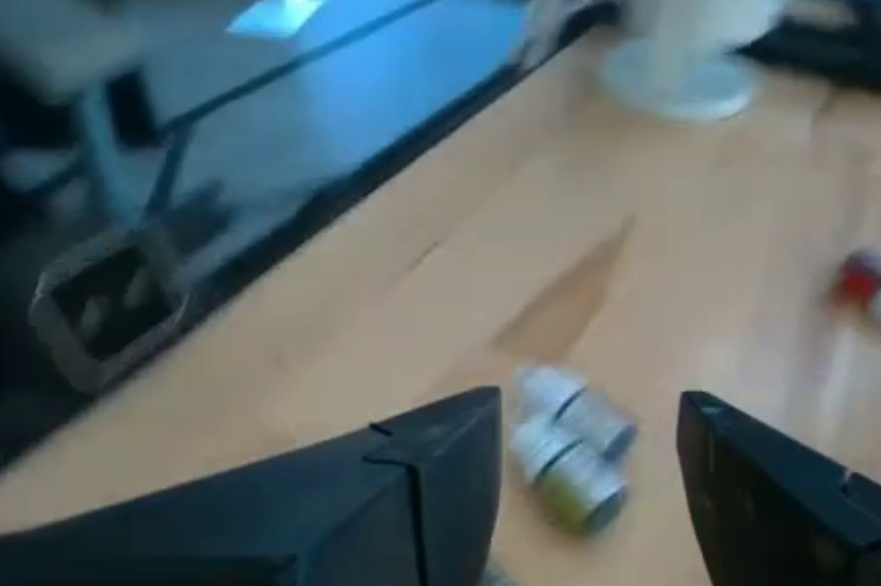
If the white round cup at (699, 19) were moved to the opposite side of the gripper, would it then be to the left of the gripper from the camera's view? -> Yes
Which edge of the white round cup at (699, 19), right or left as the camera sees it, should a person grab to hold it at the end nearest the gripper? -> Left
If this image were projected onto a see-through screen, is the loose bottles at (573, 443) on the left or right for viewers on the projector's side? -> Right
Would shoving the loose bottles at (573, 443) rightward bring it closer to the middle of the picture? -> No
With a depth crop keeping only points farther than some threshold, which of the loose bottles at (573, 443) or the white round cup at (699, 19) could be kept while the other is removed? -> The white round cup
